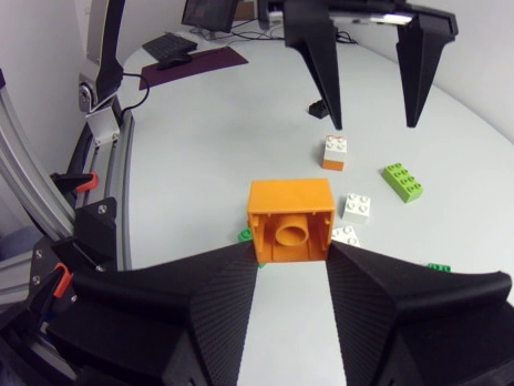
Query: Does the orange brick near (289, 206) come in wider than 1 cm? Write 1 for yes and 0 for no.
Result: 1
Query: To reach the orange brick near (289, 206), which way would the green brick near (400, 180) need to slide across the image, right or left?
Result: Left.
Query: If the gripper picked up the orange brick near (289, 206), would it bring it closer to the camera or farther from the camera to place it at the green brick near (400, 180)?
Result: Farther.
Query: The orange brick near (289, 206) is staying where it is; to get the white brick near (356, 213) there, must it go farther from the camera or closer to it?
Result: Closer.
